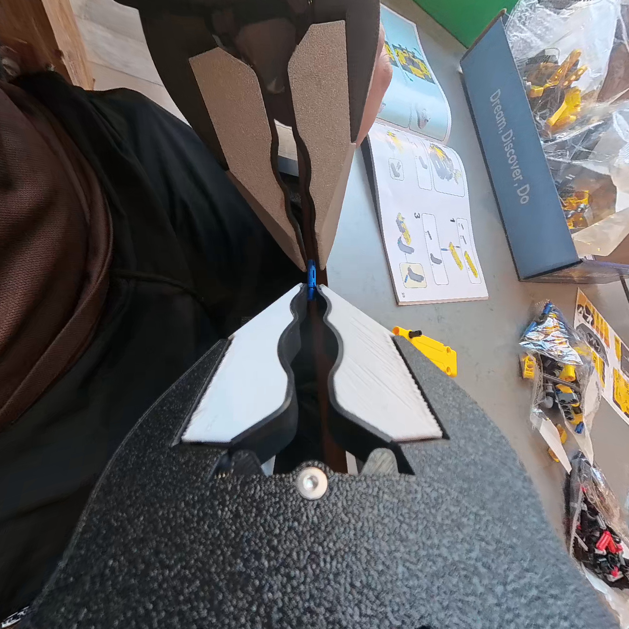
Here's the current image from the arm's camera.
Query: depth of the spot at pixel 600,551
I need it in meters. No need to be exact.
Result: Approx. 0.24 m
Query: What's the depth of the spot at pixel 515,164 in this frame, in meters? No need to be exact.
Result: Approx. 0.31 m
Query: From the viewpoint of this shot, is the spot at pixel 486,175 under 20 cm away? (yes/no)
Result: No
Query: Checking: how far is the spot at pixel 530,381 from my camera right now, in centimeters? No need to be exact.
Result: Approx. 27 cm
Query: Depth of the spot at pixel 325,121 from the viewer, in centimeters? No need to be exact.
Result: Approx. 12 cm
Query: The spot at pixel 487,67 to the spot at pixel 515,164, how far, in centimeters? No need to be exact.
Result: Approx. 14 cm
